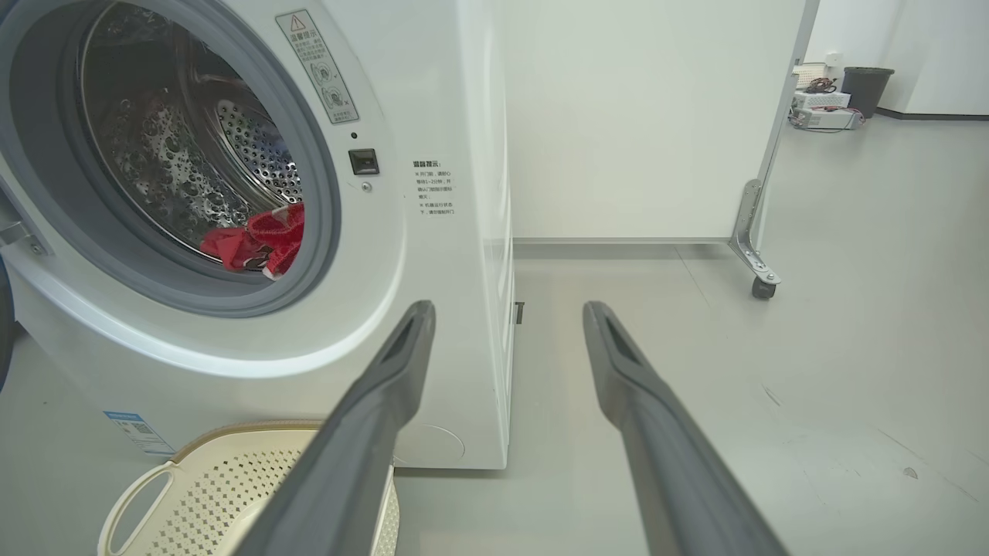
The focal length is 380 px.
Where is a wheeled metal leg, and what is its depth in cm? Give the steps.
Pixel: (763, 286)
Endpoints: (743, 196), (761, 298)
Span in pixels = sqrt((761 - 743)**2 + (298 - 196)**2) = 104 px
Physical span ~ 23.4 cm
Depth = focal length * physical span / span in pixels = 380 * 23.4 / 104 = 85.5 cm
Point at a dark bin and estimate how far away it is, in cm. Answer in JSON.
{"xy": [867, 79], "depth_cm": 206.0}
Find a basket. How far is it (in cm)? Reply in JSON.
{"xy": [228, 469], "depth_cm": 46.6}
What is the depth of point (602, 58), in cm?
71.2
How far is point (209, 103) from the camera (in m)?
0.581
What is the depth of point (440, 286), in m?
0.339
